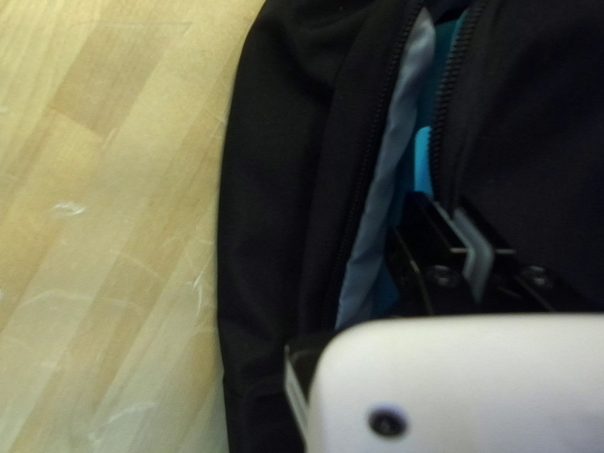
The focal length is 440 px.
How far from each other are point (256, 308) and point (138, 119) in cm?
10.2

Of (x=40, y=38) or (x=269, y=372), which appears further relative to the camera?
(x=269, y=372)

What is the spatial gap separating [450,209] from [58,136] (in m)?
0.153

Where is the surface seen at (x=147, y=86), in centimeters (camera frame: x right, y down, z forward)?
(-6.9, -6.3, 19.2)

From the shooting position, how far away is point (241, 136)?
0.673ft

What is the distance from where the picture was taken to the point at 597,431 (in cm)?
6.7

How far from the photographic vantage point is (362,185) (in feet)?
0.510

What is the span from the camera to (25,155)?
167 mm

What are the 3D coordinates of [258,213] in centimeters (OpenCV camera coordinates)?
(-2.0, -0.6, 20.5)

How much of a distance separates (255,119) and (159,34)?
0.057m

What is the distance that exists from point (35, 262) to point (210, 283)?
8.6 cm

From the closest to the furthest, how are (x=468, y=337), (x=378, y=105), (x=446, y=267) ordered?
(x=468, y=337) → (x=446, y=267) → (x=378, y=105)

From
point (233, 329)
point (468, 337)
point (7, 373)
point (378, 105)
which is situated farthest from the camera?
point (233, 329)

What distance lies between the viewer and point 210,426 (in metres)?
0.253

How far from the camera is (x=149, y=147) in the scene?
198 millimetres

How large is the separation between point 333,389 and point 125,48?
171 mm

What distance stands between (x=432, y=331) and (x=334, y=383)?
0.81 inches

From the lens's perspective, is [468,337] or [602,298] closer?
[468,337]

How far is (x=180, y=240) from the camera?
0.218 meters

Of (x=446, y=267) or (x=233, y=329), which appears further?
(x=233, y=329)

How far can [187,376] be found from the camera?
237 mm

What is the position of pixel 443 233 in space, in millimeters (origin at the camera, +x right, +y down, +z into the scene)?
(40, 2, 131)

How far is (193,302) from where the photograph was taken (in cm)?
23.0
